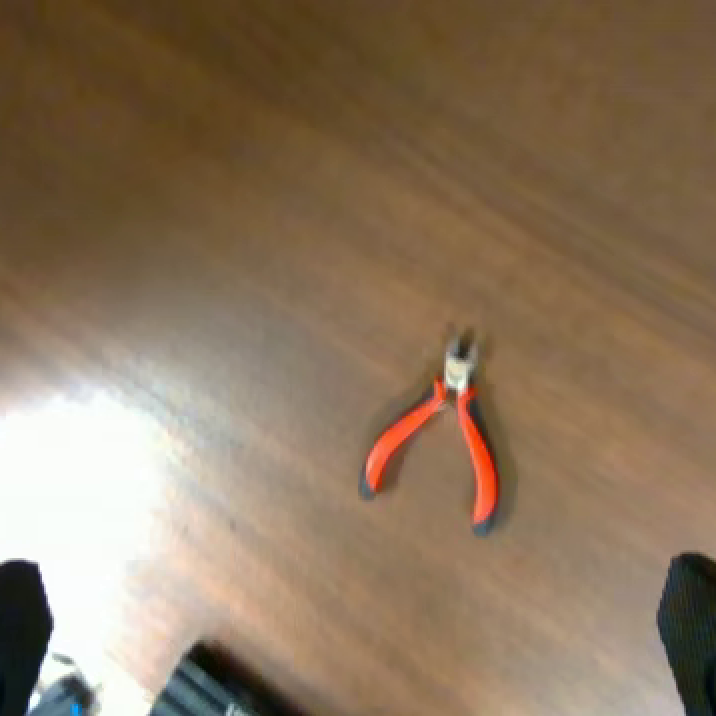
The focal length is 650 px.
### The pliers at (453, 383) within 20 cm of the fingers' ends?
no

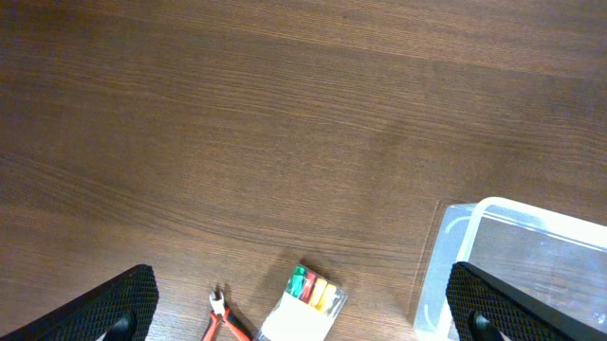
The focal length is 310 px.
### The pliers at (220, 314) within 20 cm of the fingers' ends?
no

